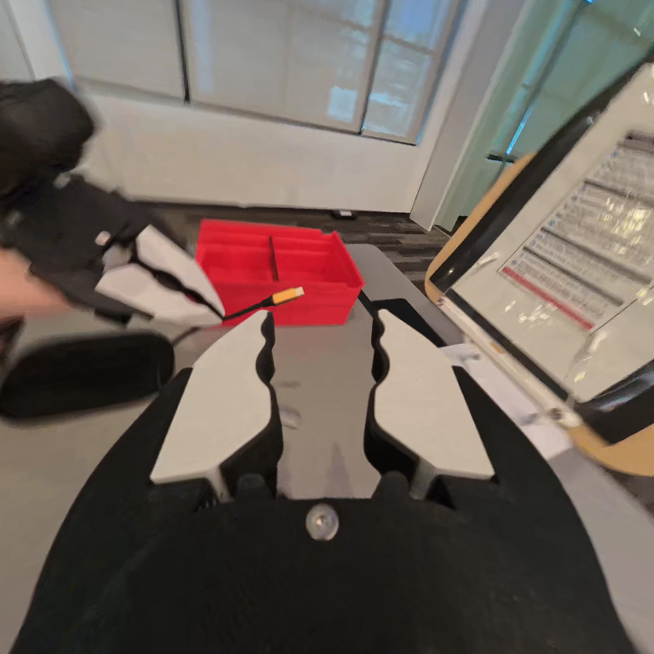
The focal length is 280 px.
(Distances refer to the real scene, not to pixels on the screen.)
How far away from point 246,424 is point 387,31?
11.239 feet

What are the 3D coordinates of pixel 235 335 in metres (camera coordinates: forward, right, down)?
(0.108, -0.035, 0.003)

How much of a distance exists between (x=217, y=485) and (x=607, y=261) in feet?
1.299

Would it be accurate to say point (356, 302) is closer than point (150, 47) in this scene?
Yes

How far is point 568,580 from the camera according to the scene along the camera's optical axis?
0.046 meters

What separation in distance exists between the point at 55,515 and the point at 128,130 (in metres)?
2.799

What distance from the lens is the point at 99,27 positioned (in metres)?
1.795

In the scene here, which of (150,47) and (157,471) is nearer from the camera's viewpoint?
(157,471)

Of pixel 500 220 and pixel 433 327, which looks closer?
pixel 500 220

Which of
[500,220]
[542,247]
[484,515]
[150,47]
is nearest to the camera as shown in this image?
[484,515]

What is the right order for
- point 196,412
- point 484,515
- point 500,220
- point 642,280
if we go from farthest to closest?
point 500,220 → point 642,280 → point 196,412 → point 484,515

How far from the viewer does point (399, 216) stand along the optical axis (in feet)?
11.615

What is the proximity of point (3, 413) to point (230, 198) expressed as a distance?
2770 millimetres

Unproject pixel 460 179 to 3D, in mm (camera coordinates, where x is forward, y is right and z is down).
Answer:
(3175, 1526, -1684)

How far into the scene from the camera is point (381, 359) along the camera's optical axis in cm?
9.8

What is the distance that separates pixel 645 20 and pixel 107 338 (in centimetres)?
577.4

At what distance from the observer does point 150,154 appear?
2.258 meters

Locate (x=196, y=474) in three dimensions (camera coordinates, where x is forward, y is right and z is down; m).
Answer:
(0.062, -0.029, 0.033)

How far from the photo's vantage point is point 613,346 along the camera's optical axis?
272mm

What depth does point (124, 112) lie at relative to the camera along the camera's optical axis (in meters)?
2.051

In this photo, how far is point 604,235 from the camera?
290 mm

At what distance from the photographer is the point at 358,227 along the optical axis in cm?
300.2

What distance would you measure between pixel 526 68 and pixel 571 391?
11.775 feet
